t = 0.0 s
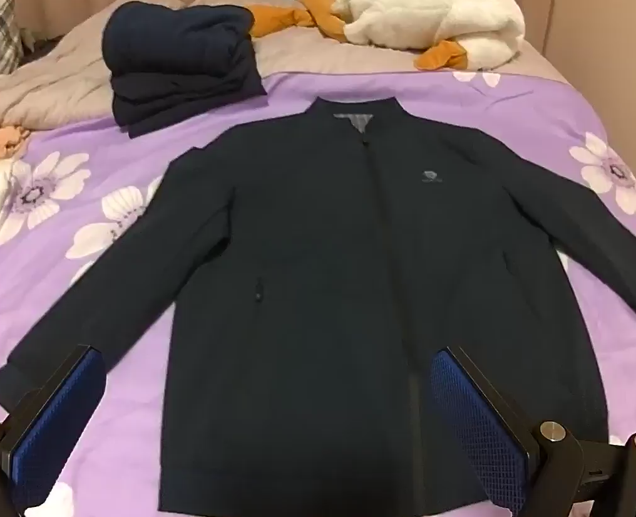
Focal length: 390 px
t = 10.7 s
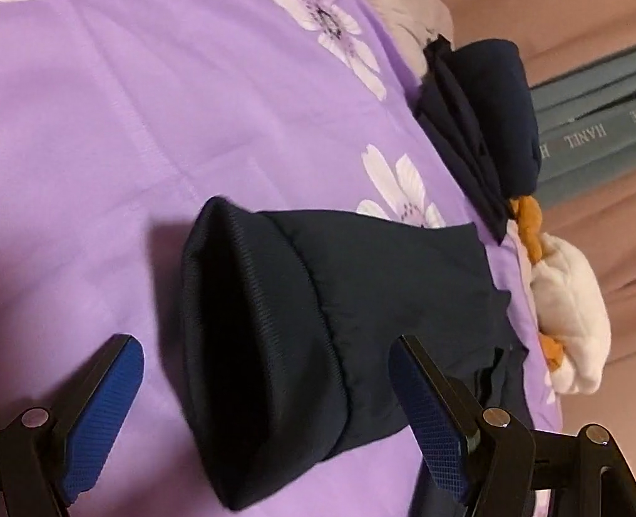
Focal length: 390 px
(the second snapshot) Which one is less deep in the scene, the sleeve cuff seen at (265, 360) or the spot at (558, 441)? the spot at (558, 441)
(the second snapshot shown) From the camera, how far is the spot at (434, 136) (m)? 0.618 m
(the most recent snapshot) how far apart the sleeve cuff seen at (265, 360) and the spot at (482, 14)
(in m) 1.408 m
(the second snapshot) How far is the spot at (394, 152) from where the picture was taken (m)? 0.456 m
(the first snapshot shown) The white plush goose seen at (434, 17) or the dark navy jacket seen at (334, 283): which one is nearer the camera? the dark navy jacket
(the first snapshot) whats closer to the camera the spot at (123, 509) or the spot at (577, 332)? the spot at (123, 509)
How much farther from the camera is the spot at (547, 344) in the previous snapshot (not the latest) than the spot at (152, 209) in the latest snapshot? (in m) 0.231 m
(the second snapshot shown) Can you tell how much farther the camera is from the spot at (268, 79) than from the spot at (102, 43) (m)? 0.124 m
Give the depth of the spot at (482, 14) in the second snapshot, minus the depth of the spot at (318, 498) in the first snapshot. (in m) 0.774 m
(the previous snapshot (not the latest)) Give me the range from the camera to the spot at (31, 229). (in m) 0.492 m
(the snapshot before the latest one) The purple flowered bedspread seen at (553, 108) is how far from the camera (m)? 0.681 m
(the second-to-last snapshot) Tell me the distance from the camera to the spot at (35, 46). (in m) 0.921 m
